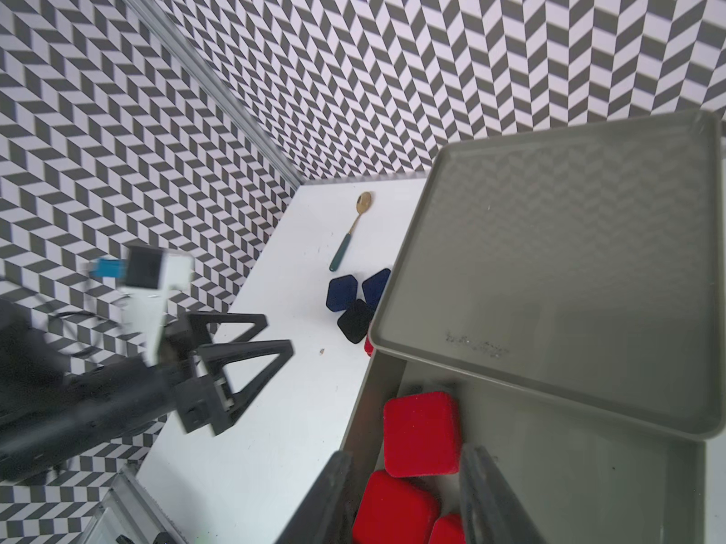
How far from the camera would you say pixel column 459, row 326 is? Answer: Maybe 201 millimetres.
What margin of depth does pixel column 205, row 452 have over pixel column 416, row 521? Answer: About 347 millimetres further away.
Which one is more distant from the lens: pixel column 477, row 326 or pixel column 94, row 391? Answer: It's pixel column 94, row 391.
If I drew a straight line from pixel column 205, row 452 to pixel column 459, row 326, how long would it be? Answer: Straight line: 546 millimetres.
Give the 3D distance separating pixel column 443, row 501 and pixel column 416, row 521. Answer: My estimate is 24 millimetres.
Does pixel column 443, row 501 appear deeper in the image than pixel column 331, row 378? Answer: no
